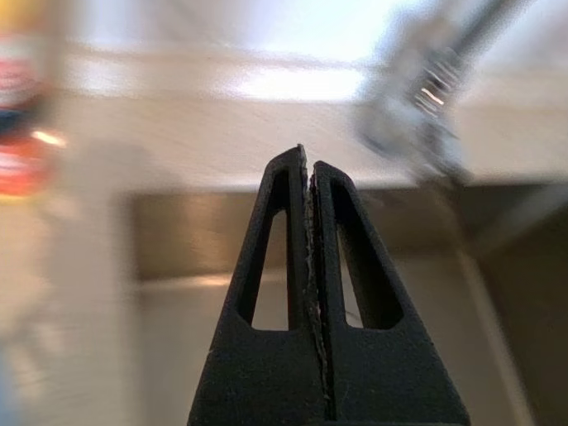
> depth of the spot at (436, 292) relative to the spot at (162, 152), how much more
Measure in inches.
11.7 in
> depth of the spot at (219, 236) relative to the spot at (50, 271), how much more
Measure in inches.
6.8 in
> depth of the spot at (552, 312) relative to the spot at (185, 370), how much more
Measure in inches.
3.8 in
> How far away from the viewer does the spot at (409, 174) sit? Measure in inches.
21.5 in
